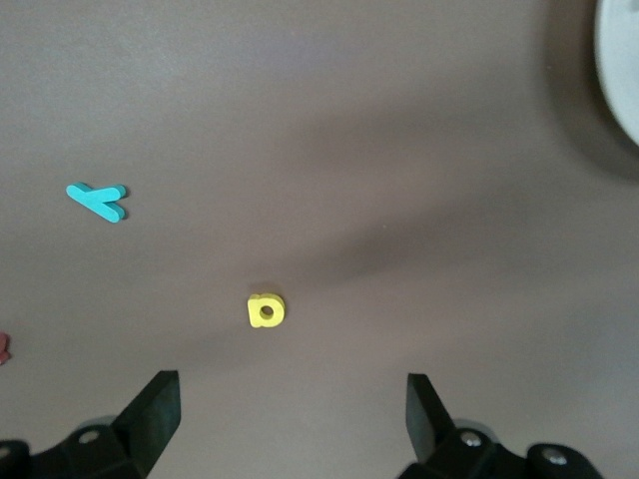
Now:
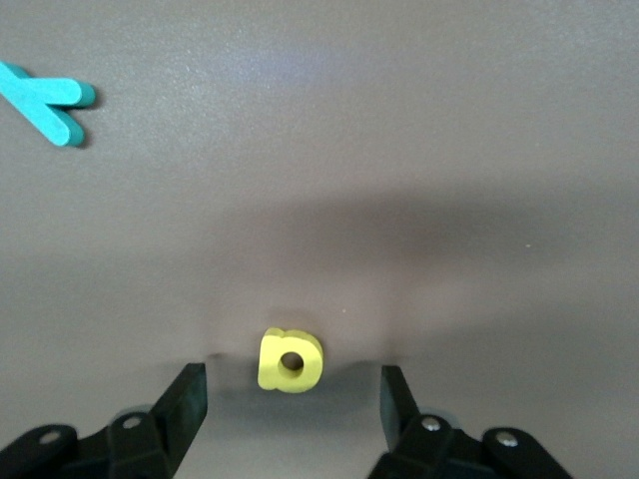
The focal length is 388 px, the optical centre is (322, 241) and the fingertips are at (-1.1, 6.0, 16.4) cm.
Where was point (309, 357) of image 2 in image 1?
[275, 306]
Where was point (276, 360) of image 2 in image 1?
[257, 311]
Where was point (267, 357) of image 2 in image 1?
[252, 310]
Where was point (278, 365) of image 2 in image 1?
[259, 313]
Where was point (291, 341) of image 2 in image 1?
[264, 300]
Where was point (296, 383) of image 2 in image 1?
[272, 321]
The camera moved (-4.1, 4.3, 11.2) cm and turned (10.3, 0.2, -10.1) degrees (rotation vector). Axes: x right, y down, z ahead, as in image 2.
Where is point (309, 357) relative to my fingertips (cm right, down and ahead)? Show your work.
Match in image 1: (275, 306)
Lens distortion: small
Without the rotation = (275, 306) rotated by (-10.3, -0.2, 10.1) degrees = (254, 370)
Disparity in x = 254 - 309 = -55 px
Pixels from centre = 254 - 322 = -68 px
Depth = (focal length * move right - pixels from centre * move ahead) / disparity = (388 * (-4.1) - (-68) * 11.2) / (-55) = (-1590.8 - (-761.6)) / (-55) = -829.2 / (-55) = 15.1 cm
Right of the camera = (x - centre x) * depth / focal length = (309 - 322) * 15.1 / 388 = -0.5 cm
Down from the camera = (y - centre y) * depth / focal length = (357 - 241) * 15.1 / 388 = 4.5 cm
From the fingertips = (right, down, depth) - fingertips = (-0.5, 4.5, 15.1) - (-1.1, 6.0, 16.4) = (0.6, -1.5, -1.3) cm
Between the fingers? maybe
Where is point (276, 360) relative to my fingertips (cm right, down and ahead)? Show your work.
Match in image 1: (257, 311)
Lens distortion: small
Without the rotation = (257, 311) rotated by (-10.3, -0.2, 10.1) degrees = (234, 372)
Disparity in x = 234 - 276 = -42 px
Pixels from centre = 234 - 322 = -88 px
Depth = (focal length * move right - pixels from centre * move ahead) / disparity = (388 * (-4.1) - (-88) * 11.2) / (-42) = (-1590.8 - (-985.6)) / (-42) = -605.2 / (-42) = 14.4 cm
Right of the camera = (x - centre x) * depth / focal length = (276 - 322) * 14.4 / 388 = -1.7 cm
Down from the camera = (y - centre y) * depth / focal length = (360 - 241) * 14.4 / 388 = 4.4 cm
From the fingertips = (right, down, depth) - fingertips = (-1.7, 4.4, 14.4) - (-1.1, 6.0, 16.4) = (-0.6, -1.6, -2.0) cm
Between the fingers? maybe
